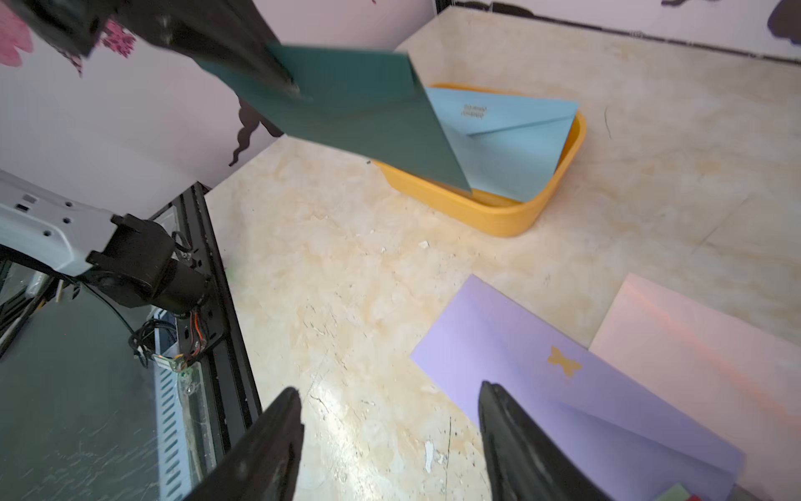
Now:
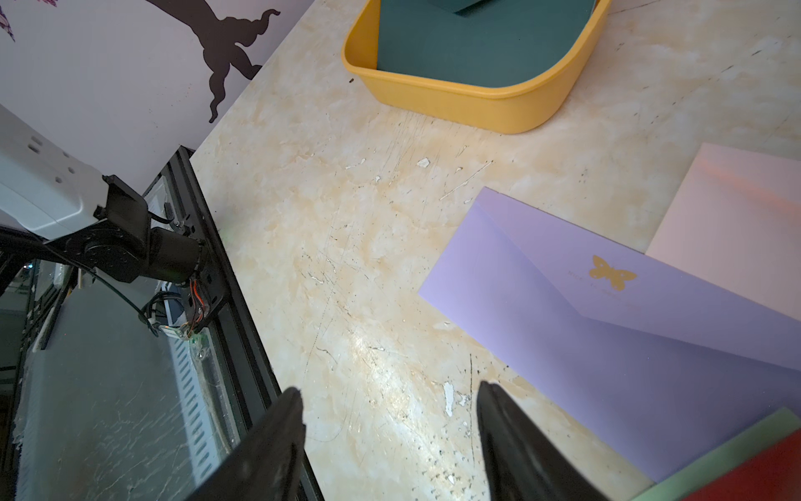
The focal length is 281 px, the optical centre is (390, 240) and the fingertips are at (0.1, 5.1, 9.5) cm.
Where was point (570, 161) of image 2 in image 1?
[538, 267]
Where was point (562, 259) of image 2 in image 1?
[529, 344]
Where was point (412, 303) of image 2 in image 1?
[404, 365]
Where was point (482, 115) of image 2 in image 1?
[474, 218]
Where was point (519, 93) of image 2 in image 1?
[505, 213]
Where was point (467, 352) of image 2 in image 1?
[448, 415]
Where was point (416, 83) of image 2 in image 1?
[426, 187]
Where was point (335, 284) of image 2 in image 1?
[335, 337]
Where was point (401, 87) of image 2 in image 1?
[413, 184]
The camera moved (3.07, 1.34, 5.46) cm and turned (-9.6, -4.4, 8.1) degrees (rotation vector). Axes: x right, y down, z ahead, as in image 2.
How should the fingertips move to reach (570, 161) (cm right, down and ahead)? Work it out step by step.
In image 1: (538, 267)
Lens distortion: small, but non-square pixels can throw off triangulation
Estimated depth ≈ 23.2 cm
Right of the camera ≈ 14.9 cm
Down from the camera ≈ -6.1 cm
Offset = (right, down, depth) − fingertips = (14.9, -6.1, 23.2) − (0.1, 5.1, 9.5) = (14.8, -11.2, 13.7) cm
Between the fingers? no
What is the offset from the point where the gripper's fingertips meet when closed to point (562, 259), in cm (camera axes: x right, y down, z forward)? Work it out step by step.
In image 1: (529, 344)
Lens distortion: small, but non-square pixels can throw off triangulation
Estimated depth ≈ 21.2 cm
Right of the camera = (x − centre x) × depth ÷ focal length = (562 − 390) × 21.2 ÷ 281 = 13.0 cm
Down from the camera = (y − centre y) × depth ÷ focal length = (259 − 240) × 21.2 ÷ 281 = 1.4 cm
Offset = (right, down, depth) − fingertips = (13.0, 1.4, 21.2) − (0.1, 5.1, 9.5) = (12.9, -3.7, 11.7) cm
Between the fingers? no
